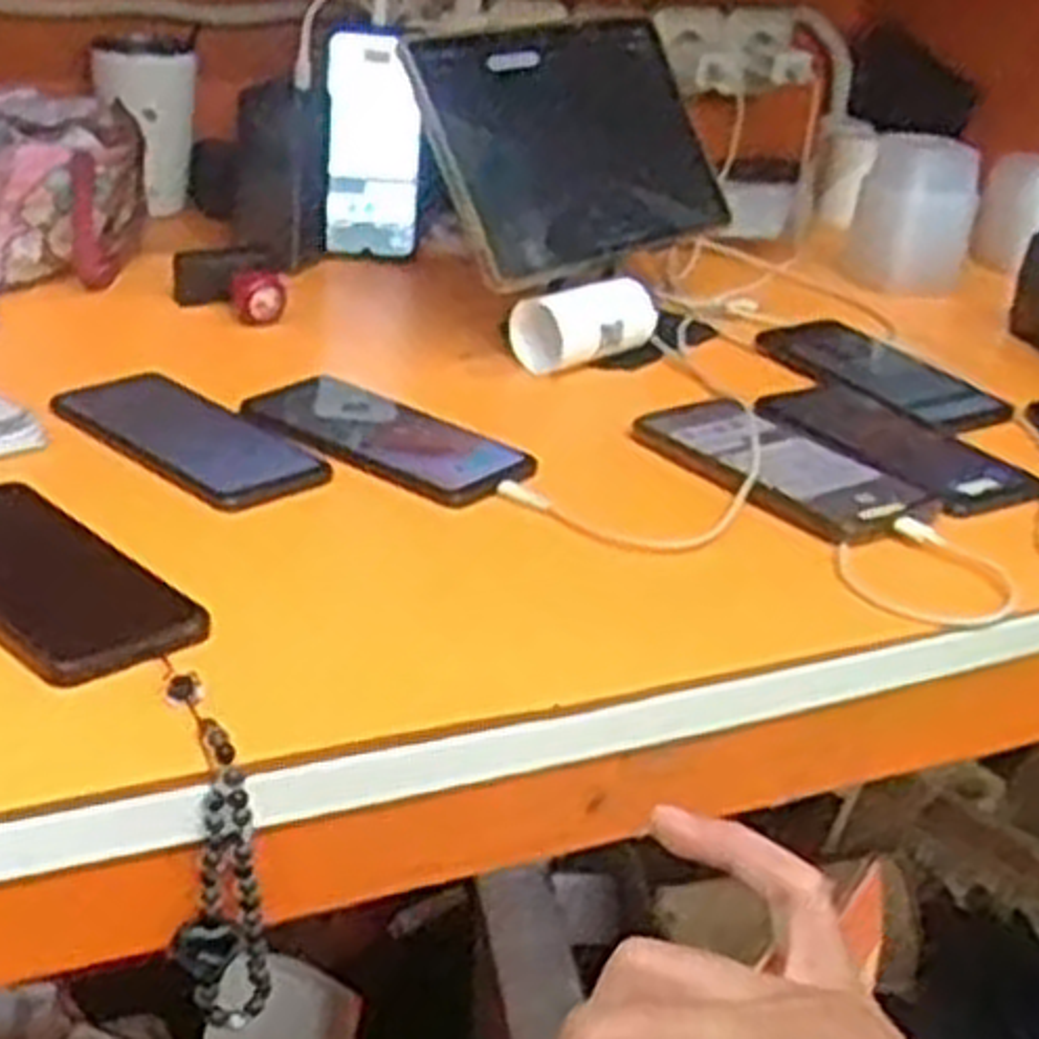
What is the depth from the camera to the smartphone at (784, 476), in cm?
83.6
